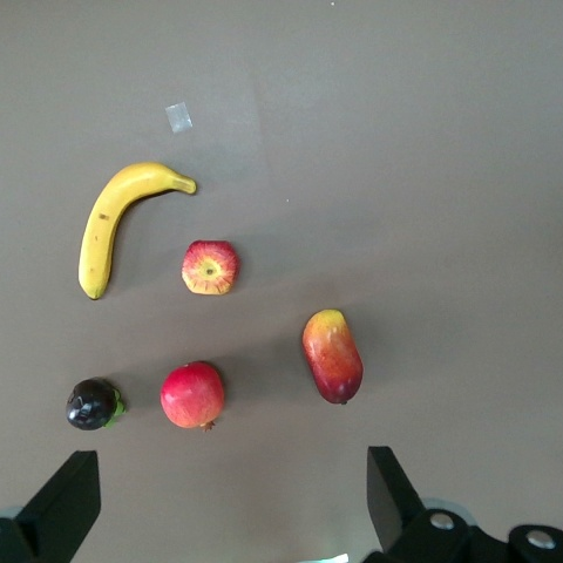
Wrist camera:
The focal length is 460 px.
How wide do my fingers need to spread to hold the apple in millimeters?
roughly 64 mm
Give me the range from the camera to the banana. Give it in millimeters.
roughly 522 mm
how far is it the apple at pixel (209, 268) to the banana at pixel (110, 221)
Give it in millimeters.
roughly 127 mm
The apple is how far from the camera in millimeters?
roughly 513 mm
